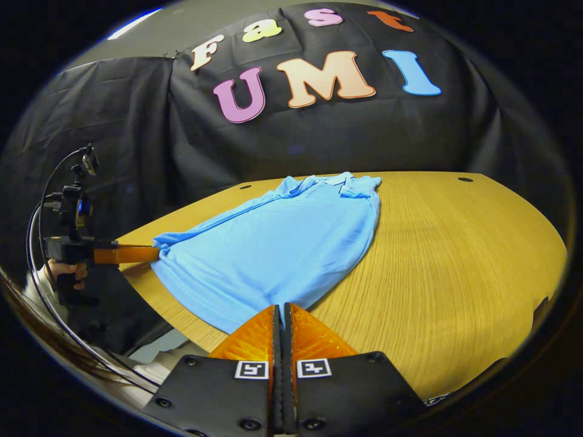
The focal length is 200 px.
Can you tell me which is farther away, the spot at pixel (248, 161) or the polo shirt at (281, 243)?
the spot at pixel (248, 161)
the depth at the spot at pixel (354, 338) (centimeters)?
~10.3 cm
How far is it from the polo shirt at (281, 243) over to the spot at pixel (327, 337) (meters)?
~0.178 m
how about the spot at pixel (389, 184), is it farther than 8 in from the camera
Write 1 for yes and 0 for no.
1
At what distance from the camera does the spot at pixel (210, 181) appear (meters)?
~0.991 m
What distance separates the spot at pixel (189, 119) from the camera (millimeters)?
~843 mm
